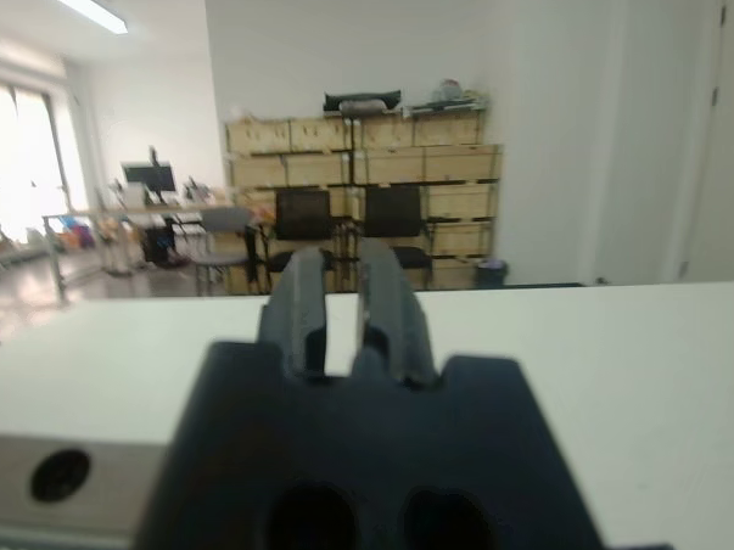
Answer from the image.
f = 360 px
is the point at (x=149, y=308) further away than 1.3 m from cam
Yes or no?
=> no
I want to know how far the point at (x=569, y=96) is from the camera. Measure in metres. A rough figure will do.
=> 2.5 m
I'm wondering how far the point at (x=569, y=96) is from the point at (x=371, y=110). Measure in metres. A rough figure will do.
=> 1.3 m
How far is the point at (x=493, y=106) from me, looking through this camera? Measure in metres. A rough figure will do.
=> 2.8 m
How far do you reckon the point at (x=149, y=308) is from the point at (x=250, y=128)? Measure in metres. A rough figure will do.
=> 2.6 m
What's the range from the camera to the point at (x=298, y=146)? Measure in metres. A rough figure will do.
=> 2.9 m
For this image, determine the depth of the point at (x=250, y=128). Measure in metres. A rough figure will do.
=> 2.8 m
